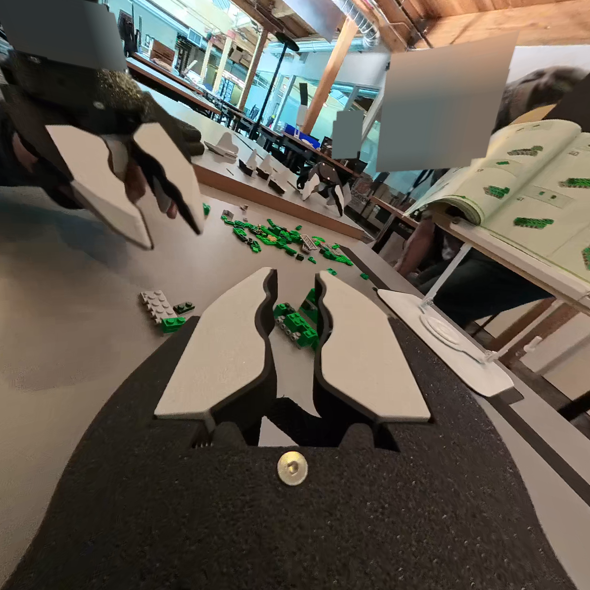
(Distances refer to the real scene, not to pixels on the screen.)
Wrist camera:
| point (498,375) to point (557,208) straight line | 0.26 metres |
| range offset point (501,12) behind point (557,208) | 3.08 metres |
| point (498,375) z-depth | 0.42 metres |
